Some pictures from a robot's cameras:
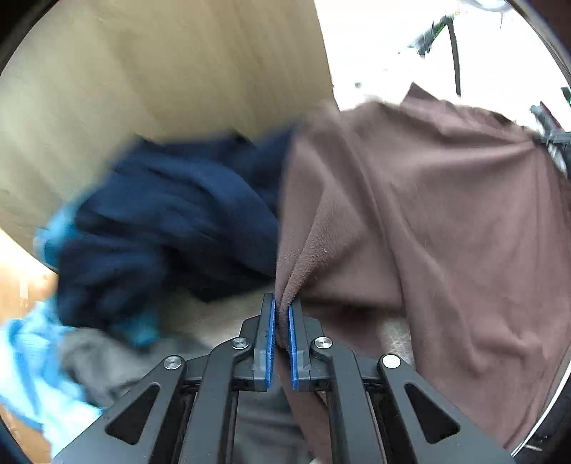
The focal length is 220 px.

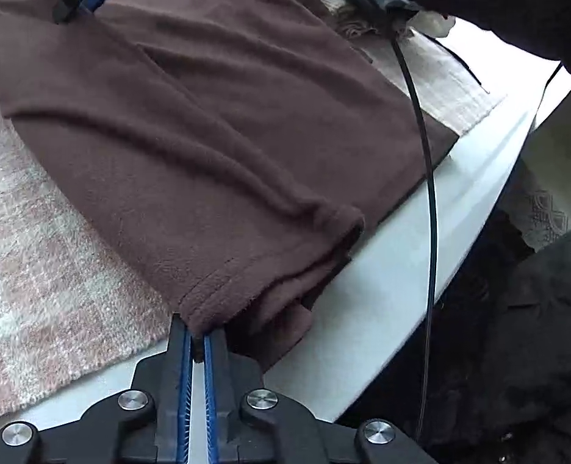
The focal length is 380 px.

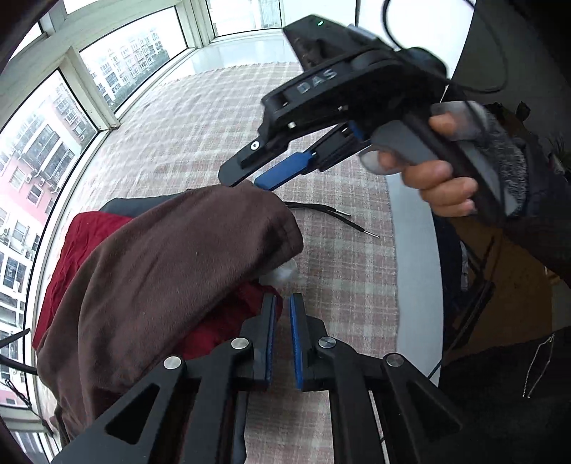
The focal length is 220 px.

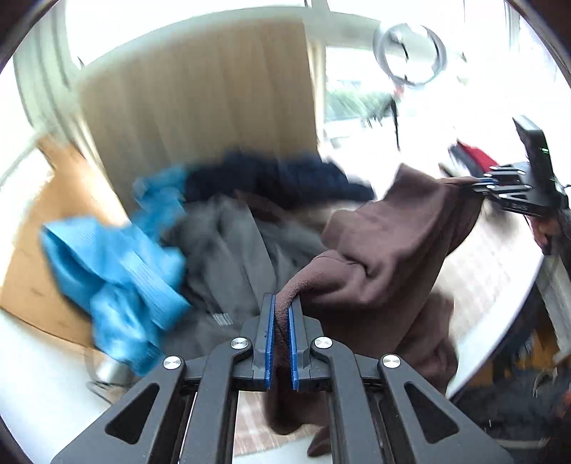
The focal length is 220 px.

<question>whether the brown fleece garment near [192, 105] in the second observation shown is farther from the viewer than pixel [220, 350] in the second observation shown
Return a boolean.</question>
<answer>True</answer>
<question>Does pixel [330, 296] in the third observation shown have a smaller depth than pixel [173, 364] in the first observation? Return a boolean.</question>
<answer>False</answer>
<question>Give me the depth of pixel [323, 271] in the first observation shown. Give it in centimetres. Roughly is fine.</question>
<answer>12 cm.</answer>
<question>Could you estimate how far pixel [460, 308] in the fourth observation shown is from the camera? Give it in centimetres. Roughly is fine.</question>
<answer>31 cm.</answer>
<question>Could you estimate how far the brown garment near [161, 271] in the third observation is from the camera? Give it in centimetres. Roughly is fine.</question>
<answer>13 cm.</answer>
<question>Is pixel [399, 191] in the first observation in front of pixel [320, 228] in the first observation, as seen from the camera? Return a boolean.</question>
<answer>False</answer>
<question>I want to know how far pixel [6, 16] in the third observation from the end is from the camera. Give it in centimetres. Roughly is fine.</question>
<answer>19 cm.</answer>
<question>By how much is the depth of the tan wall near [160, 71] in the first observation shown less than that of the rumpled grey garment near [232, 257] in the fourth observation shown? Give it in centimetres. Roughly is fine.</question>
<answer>19 cm.</answer>
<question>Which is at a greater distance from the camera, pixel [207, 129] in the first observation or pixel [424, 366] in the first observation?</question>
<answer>Pixel [207, 129] in the first observation.</answer>
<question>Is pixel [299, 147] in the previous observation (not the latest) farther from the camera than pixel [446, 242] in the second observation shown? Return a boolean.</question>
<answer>True</answer>
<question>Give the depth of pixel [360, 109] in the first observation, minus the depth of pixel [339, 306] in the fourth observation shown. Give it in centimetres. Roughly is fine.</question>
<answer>6 cm.</answer>
